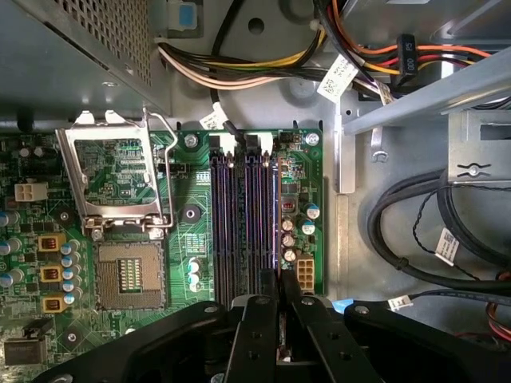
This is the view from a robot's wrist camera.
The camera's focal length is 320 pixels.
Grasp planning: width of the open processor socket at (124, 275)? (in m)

Approximately 0.040 m.

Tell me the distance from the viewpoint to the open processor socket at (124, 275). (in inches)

Approximately 7.5 in.

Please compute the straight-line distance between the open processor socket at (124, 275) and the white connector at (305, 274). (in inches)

Approximately 4.3 in.

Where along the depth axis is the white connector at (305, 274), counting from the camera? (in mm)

Approximately 185 mm.

